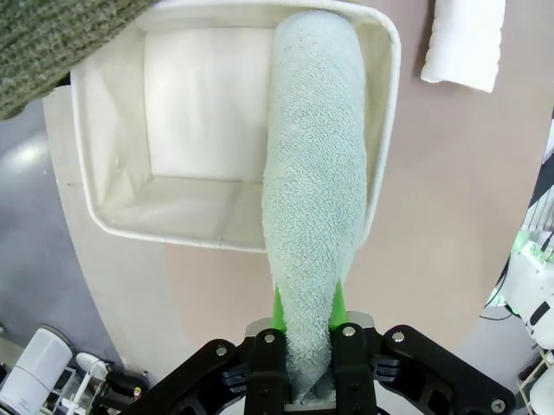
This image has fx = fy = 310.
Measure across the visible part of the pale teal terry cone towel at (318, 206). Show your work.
Physical size: about 5.0 cm
Edge pixels: (263, 204), (365, 209)
Size in the image = sqrt((365 - 263)^2 + (209 - 204)^2) = 102 px
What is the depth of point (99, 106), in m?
0.266
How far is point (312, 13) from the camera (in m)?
0.180
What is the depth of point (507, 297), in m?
0.588
